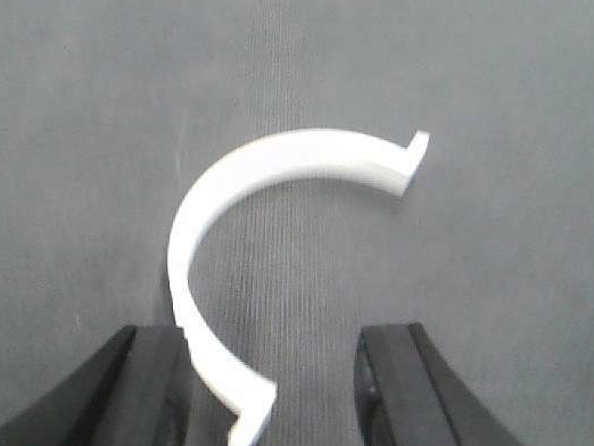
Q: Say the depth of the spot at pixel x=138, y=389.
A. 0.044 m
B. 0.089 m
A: B
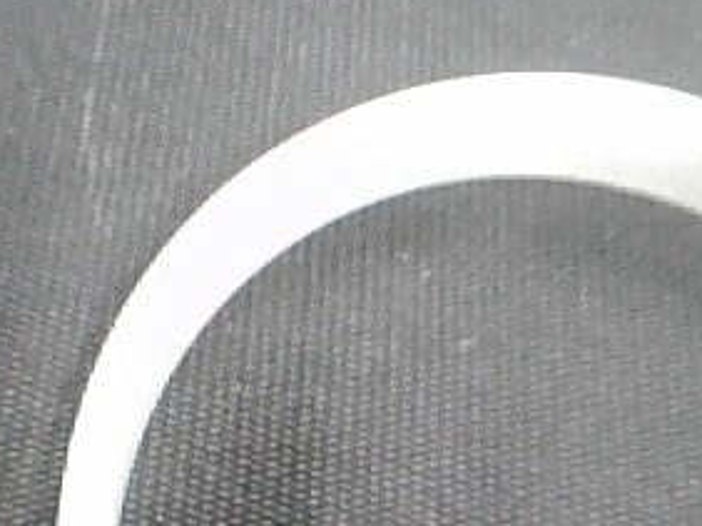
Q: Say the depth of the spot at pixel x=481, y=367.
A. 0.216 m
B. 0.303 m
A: A
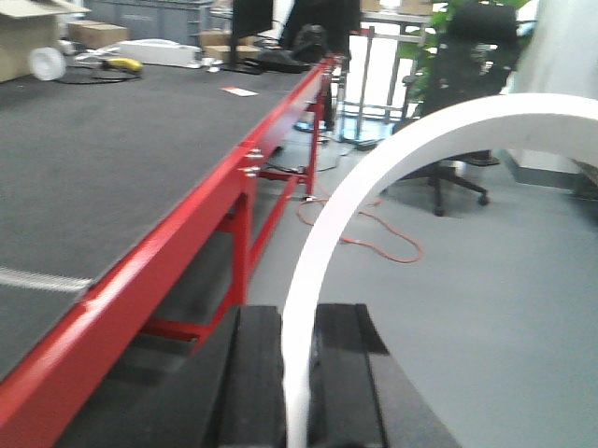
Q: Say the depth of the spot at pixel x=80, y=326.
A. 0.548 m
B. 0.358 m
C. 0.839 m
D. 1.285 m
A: A
